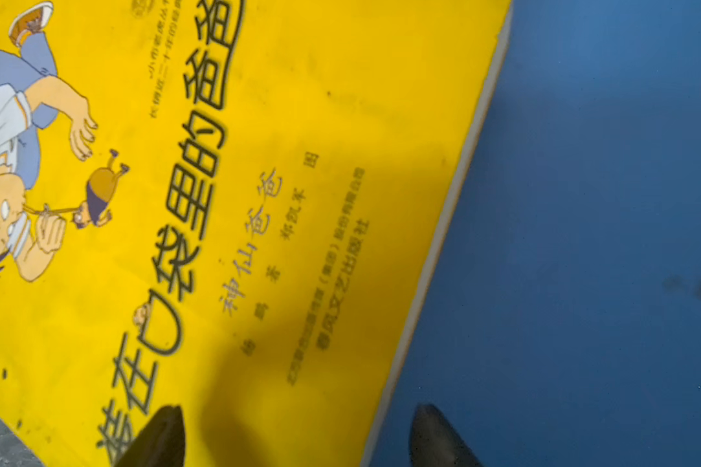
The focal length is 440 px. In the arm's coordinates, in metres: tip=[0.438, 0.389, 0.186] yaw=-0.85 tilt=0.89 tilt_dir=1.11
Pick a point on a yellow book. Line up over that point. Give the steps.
Yellow book: pixel (204, 185)
Where the gripper would land: (290, 431)
Offset right in the picture ≈ -0.019 m
Offset up in the picture ≈ 0.053 m
Picture right, in the arm's axes = (cos(yaw), sin(yaw)) = (cos(-0.85), sin(-0.85)) = (0.660, -0.751)
Picture up, in the arm's axes = (-sin(yaw), cos(yaw)) = (0.751, 0.660)
Move = offset right · picture right + offset up · picture up = -0.019 · (0.660, -0.751) + 0.053 · (0.751, 0.660) = (0.027, 0.049) m
New position = tip + move = (0.438, 0.389) + (0.027, 0.049) = (0.465, 0.438) m
Distance to move = √(0.027² + 0.049²) = 0.056 m
Lined up already (within 0.02 m)? 0.056 ≥ 0.02, so no
